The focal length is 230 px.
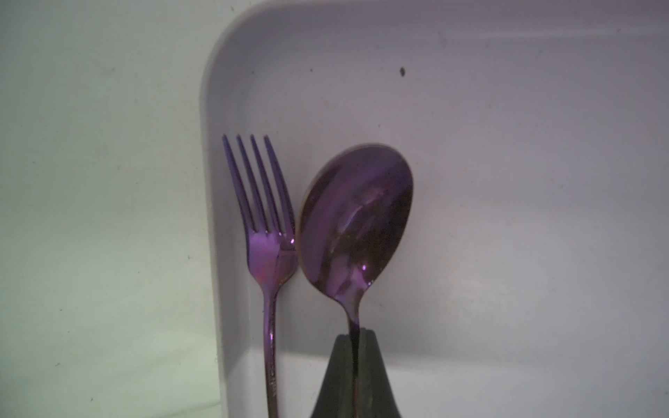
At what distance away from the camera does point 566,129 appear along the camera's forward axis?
0.270 feet

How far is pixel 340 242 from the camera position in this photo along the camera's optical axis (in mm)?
84

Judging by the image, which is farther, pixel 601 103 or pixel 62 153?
pixel 62 153

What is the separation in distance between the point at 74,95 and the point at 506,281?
19.3 centimetres

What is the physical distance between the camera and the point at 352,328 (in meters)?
0.089

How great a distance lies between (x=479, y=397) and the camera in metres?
0.103

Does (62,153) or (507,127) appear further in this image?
(62,153)

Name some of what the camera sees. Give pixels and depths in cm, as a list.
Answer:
- lilac tray [506,180]: 8.6 cm
- purple fork [270,249]: 9.2 cm
- purple spoon [357,221]: 8.4 cm

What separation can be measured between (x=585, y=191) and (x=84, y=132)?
20.3 centimetres

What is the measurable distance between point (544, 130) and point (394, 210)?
59mm

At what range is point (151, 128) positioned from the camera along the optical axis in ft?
0.324

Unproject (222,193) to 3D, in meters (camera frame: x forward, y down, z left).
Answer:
(0.097, -0.006, 0.049)

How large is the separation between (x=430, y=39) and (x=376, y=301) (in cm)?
9.6

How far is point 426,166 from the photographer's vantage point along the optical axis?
8.9 centimetres

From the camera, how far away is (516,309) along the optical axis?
9.4 cm

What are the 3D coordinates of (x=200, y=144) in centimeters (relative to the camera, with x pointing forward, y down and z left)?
(9.8, -2.5, 5.8)

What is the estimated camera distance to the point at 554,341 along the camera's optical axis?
9.5cm
